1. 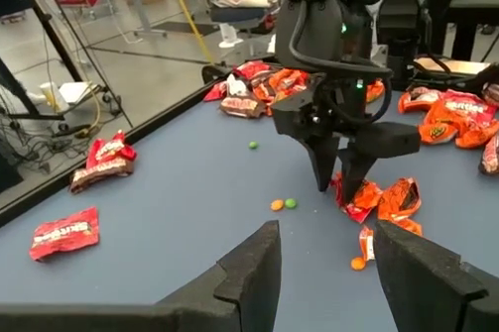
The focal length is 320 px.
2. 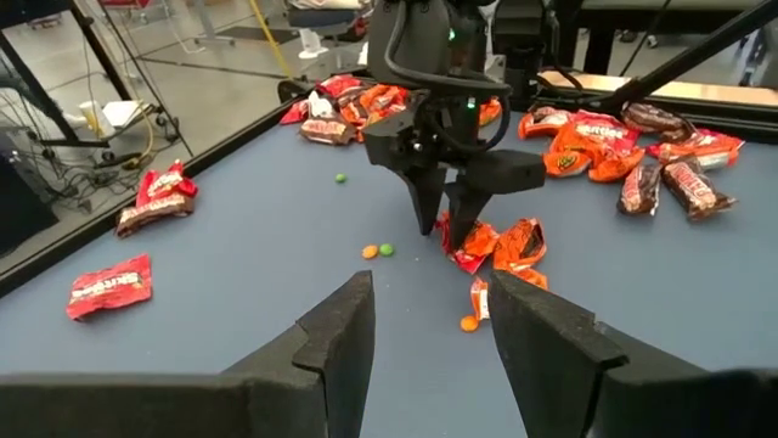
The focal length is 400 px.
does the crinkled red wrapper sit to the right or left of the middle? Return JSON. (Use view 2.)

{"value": "left"}

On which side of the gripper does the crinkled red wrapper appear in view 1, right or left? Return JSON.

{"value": "left"}

